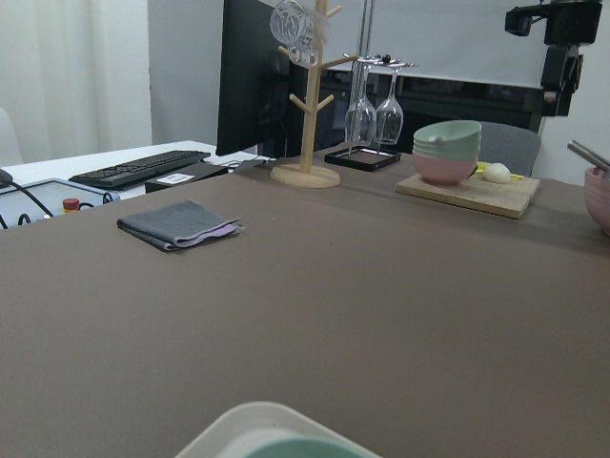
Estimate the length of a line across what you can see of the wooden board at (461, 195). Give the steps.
Real size ≈ 25.2 cm
Edges: (402, 193), (531, 198)
Size in pixels = √((531 - 402)² + (198 - 193)²) = 129 px
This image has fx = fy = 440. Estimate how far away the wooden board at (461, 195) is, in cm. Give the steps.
Distance from the camera = focal length · real size / size in pixels = 440 · 25.2 / 129 = 86.0 cm
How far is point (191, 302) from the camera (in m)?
0.438
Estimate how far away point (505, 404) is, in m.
0.340
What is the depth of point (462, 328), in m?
0.436
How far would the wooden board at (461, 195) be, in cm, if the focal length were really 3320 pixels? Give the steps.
Distance from the camera = focal length · real size / size in pixels = 3320 · 25.2 / 129 = 648.6 cm
